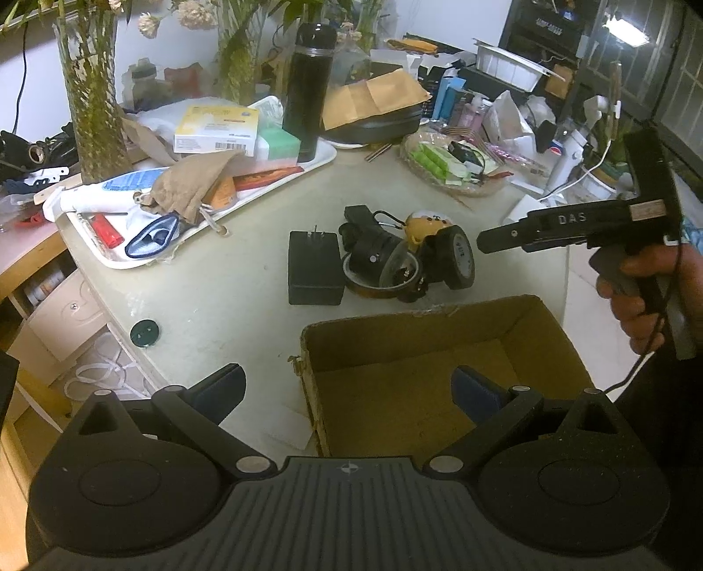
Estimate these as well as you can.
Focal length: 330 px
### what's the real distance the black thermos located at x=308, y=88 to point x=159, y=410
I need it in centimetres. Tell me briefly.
Looks like 49.5 centimetres.

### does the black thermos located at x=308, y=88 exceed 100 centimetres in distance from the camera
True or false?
false

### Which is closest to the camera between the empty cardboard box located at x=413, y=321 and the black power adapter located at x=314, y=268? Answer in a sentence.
The empty cardboard box sits closer.

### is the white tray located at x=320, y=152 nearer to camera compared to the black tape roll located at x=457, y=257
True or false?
false

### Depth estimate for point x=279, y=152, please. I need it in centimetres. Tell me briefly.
45.0 centimetres or so.

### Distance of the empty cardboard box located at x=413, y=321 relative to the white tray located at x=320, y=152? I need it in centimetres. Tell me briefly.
About 41.2 centimetres apart.

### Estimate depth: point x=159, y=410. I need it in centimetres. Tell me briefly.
7.8 centimetres.

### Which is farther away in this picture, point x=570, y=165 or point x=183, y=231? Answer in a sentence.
Point x=570, y=165, it's more distant.

